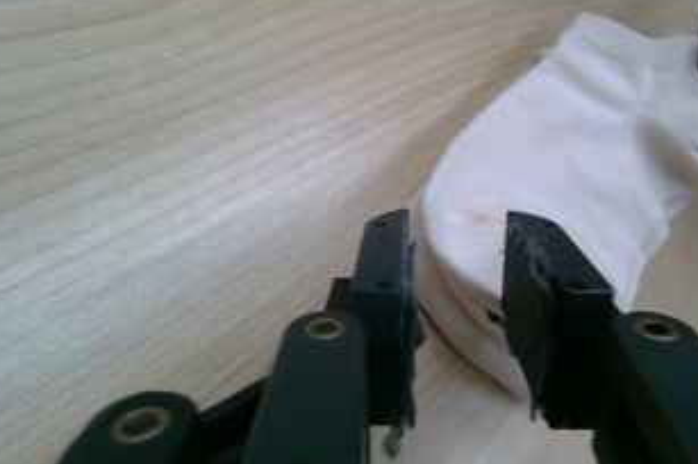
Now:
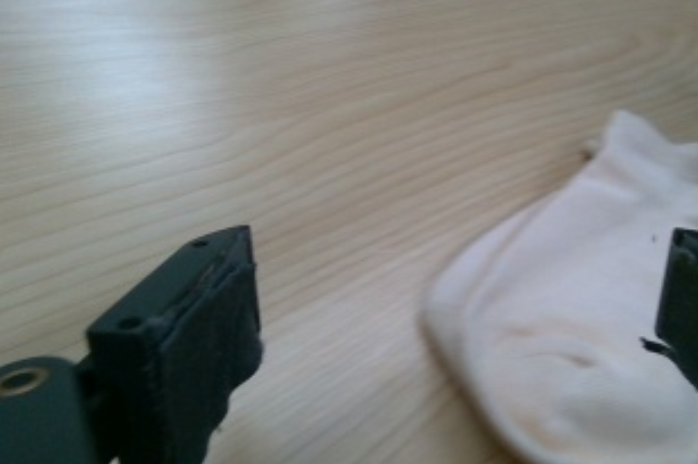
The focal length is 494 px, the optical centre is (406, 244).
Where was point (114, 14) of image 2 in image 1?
out of view
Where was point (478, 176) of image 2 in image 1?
[427, 52]
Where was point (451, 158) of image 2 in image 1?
[399, 25]
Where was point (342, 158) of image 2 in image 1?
[277, 6]
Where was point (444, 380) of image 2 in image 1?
hidden
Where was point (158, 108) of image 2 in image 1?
out of view
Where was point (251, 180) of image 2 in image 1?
[163, 22]
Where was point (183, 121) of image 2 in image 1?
out of view
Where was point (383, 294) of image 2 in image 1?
[330, 185]
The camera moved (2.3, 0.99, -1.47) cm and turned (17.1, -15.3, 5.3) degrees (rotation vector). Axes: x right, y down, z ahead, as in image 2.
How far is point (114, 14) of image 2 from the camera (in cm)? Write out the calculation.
In image 1: out of view, so can't triangulate
Depth ≈ 20.7 cm
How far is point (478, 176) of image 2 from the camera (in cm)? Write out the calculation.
In image 1: (427, 52)
Lens distortion: small
Without the rotation = (427, 52) rotated by (-17.1, 15.3, -5.3) degrees = (547, 197)
Disparity in x = 547 − 478 = 69 px
Pixels from centre = 547 − 406 = 141 px
Depth = (focal length × move right − pixels from centre × move ahead) / disparity = (494 × 2.3 − 141 × (-1.47)) / 69 = (1136.2 − (-207.27)) / 69 = 1343.47 / 69 = 19.5 cm
